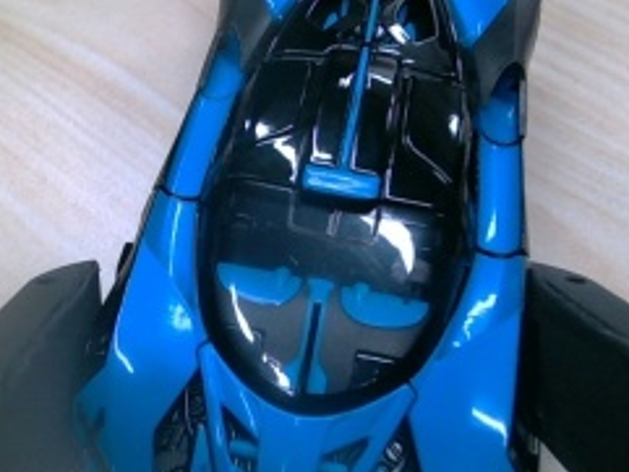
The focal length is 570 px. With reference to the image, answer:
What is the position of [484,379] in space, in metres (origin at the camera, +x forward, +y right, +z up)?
(0.072, 0.021, -0.018)

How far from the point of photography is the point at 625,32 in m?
0.158

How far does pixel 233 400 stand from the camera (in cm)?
6.9

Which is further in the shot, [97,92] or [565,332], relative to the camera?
[97,92]

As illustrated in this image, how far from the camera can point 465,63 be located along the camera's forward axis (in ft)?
0.273

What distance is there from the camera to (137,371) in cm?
7.1

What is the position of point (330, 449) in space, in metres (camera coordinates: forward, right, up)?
(0.068, 0.002, -0.026)

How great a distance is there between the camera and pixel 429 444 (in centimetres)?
6.9

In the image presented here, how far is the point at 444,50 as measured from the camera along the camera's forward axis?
0.274 ft

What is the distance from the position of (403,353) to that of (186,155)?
1.56 inches

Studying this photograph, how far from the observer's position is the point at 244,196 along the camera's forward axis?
0.078 meters

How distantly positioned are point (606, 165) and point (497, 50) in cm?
6.6

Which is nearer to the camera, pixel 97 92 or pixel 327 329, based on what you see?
pixel 327 329

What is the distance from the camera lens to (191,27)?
15.0 cm

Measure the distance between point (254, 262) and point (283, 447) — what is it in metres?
0.024

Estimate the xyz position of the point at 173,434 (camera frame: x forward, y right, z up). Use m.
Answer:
(0.069, -0.018, -0.025)

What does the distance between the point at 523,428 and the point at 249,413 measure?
0.112 ft

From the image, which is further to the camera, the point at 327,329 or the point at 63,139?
the point at 63,139

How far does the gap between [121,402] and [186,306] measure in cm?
1.5

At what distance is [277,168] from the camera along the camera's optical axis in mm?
78
